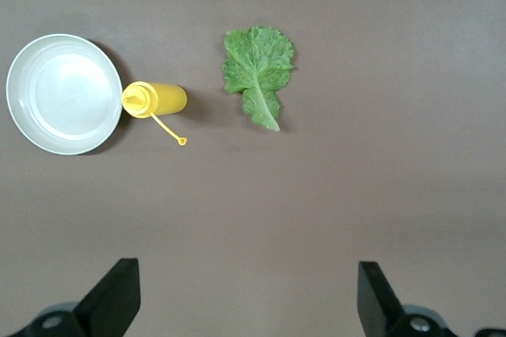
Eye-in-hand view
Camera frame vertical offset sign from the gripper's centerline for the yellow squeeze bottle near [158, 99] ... up
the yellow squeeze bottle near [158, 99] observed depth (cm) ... 49.2
